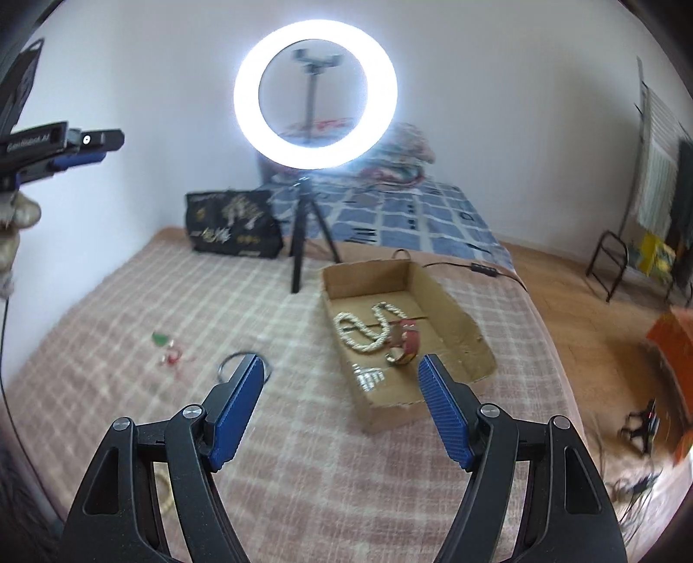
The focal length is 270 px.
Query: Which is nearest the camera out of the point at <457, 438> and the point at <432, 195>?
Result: The point at <457, 438>
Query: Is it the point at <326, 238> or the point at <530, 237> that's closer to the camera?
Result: The point at <326, 238>
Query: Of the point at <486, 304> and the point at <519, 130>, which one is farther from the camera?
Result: The point at <519, 130>
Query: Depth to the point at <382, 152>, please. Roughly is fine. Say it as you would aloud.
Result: One hundred two centimetres
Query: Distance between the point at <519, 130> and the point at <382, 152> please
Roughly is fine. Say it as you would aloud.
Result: Ninety-eight centimetres
